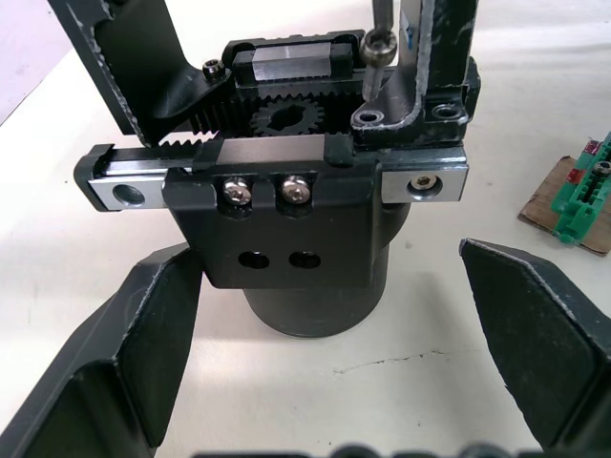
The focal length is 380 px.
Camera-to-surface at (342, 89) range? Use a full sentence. From where the picture was taken, the surface at (342, 89) is about 85 mm away.
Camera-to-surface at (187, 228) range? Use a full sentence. From where the picture was taken, the surface at (187, 228) is about 66 mm away.
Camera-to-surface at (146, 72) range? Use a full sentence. From where the picture was taken, the surface at (146, 72) is about 71 mm away.
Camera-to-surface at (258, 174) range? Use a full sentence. From where the picture was taken, the surface at (258, 174) is about 62 mm away.
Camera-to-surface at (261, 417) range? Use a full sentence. From where the picture was taken, the surface at (261, 417) is about 99 mm away.
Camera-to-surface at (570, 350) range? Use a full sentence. From where the picture was taken, the surface at (570, 350) is about 61 mm away.
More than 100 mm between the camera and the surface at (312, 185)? Nope.
